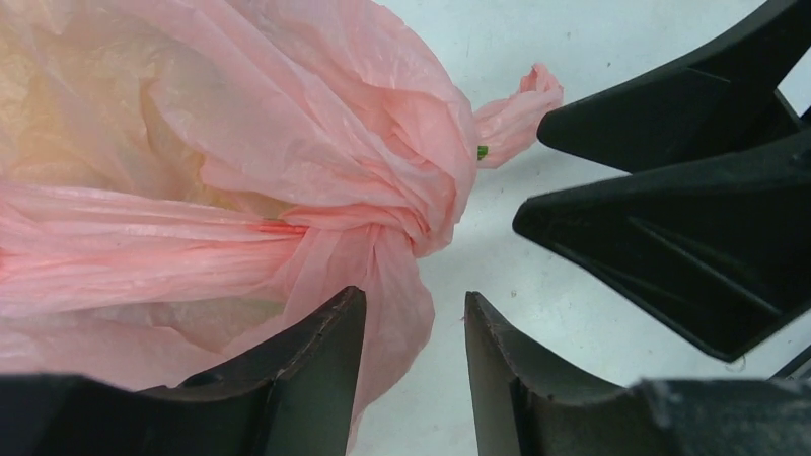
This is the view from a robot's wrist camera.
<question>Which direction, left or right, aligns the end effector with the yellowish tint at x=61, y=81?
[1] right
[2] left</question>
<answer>[2] left</answer>
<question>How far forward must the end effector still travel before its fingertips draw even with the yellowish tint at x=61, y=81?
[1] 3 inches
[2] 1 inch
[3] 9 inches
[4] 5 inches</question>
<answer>[1] 3 inches</answer>
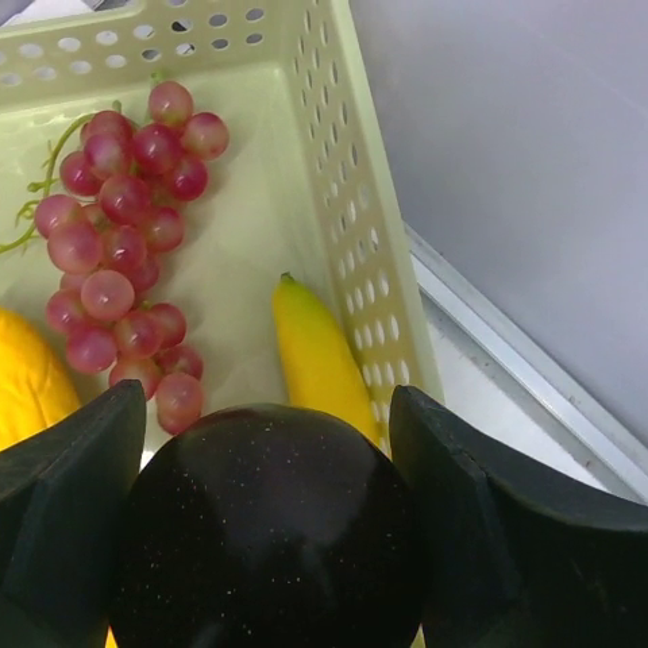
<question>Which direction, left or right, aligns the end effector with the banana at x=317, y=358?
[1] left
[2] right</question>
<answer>[2] right</answer>
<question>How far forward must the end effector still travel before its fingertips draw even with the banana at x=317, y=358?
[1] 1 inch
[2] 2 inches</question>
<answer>[2] 2 inches</answer>
